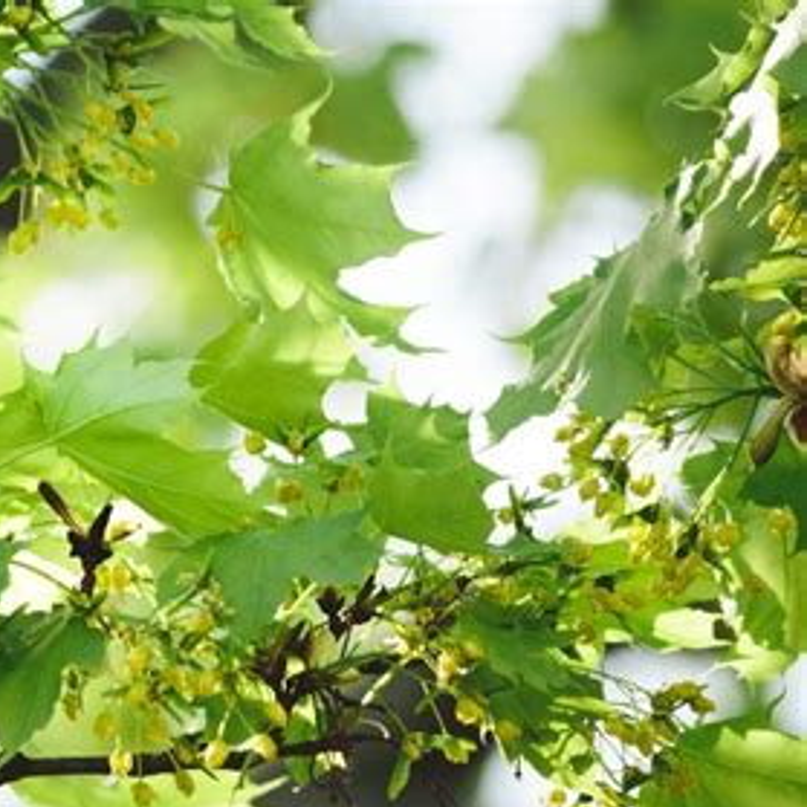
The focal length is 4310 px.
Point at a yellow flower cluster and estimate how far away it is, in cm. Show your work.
Pixel: (91, 166)
Edges: (10, 244), (151, 105)
Apparent span = √((151 − 10)² + (244 − 105)²) = 198 px
Actual span ≈ 7.7 cm
Distance from the camera = focal length × actual span ÷ apparent span = 4310 × 7.7 ÷ 198 = 167.6 cm
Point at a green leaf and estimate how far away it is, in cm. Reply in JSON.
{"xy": [105, 438], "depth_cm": 156.3}
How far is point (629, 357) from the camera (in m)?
1.557
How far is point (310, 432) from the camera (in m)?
1.607
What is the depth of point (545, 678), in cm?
151.3
